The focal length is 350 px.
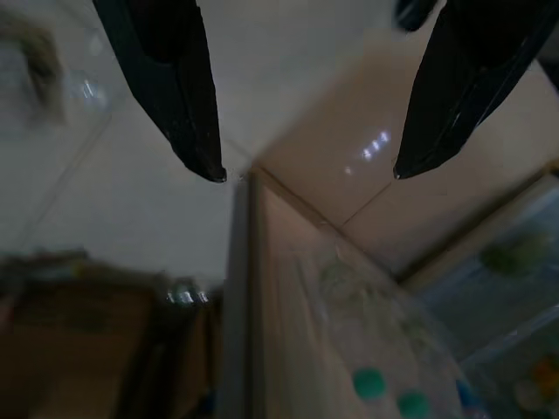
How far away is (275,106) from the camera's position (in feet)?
2.365

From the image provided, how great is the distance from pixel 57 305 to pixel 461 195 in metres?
1.044

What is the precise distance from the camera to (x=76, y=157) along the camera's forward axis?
0.738m

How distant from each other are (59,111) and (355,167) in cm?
63.9

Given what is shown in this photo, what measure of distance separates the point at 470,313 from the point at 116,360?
85.2 centimetres

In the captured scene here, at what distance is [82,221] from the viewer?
0.812 m

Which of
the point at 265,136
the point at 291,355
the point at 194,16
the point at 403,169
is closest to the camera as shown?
the point at 194,16

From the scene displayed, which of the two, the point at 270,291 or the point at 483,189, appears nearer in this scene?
the point at 270,291

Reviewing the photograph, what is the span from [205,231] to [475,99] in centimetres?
81.0

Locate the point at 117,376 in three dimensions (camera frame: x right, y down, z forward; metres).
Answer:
(-0.340, 0.340, 0.727)

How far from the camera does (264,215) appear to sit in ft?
1.872

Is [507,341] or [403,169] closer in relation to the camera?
[403,169]

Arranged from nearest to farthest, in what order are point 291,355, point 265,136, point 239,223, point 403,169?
point 403,169 → point 291,355 → point 239,223 → point 265,136

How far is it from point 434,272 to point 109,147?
0.901m

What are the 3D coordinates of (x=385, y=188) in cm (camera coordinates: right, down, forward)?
(27.2, -6.8, 87.5)

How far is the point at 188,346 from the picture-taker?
84.6 centimetres

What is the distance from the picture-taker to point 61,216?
0.803 m

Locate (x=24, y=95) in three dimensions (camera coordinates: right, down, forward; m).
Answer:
(-0.422, -0.201, 0.573)

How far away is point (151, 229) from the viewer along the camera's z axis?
834 mm

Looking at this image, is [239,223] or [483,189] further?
[483,189]

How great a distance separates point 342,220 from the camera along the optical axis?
0.907 meters

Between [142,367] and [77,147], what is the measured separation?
1.655ft

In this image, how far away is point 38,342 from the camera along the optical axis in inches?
29.11
